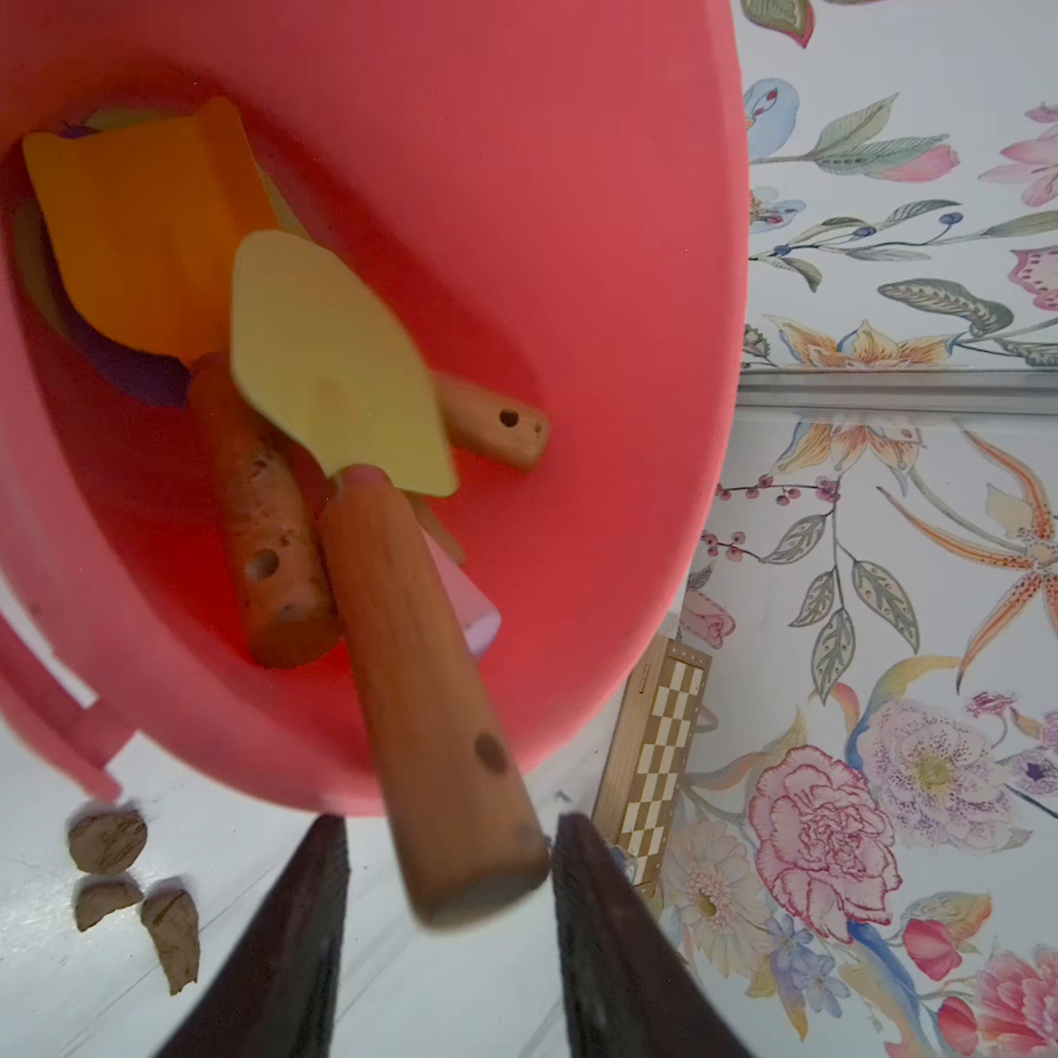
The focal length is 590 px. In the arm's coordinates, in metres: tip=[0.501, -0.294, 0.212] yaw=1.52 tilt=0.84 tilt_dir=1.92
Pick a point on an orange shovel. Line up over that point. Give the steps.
Orange shovel: at (137, 210)
Where the gripper would land: (377, 797)
Offset right in the picture ≈ 0.015 m, after correcting for the viewing angle (in raw pixels, the point is left of the landing spot)
Offset up in the picture ≈ 0.125 m
Picture right, in the arm's axes = (cos(yaw), sin(yaw)) = (cos(1.52), sin(1.52)) = (0.051, 0.999)
Picture up, in the arm's axes = (-sin(yaw), cos(yaw)) = (-0.999, 0.051)
Move = offset right × picture right + offset up × picture up = 0.015 × (0.051, 0.999) + 0.125 × (-0.999, 0.051) = (-0.124, 0.021) m
Target = tip + move = (0.501, -0.294) + (-0.124, 0.021) = (0.377, -0.273) m
Length of the move = √((-0.124)² + 0.021²) = 0.126 m
Lined up before moving (within 0.02 m)? 0.126 ≥ 0.02, so no
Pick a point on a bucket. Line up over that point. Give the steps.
Bucket: at (577, 274)
Where the gripper would land: (377, 797)
Offset right in the picture ≈ 0.131 m
Offset up in the picture ≈ 0.110 m
Picture right, in the arm's axes = (cos(yaw), sin(yaw)) = (cos(1.52), sin(1.52)) = (0.051, 0.999)
Picture up, in the arm's axes = (-sin(yaw), cos(yaw)) = (-0.999, 0.051)
Move = offset right × picture right + offset up × picture up = 0.131 × (0.051, 0.999) + 0.110 × (-0.999, 0.051) = (-0.103, 0.136) m
Target = tip + move = (0.501, -0.294) + (-0.103, 0.136) = (0.398, -0.158) m
Length of the move = √((-0.103)² + 0.136²) = 0.171 m
Lined up before moving (within 0.02 m)? 0.171 ≥ 0.02, so no
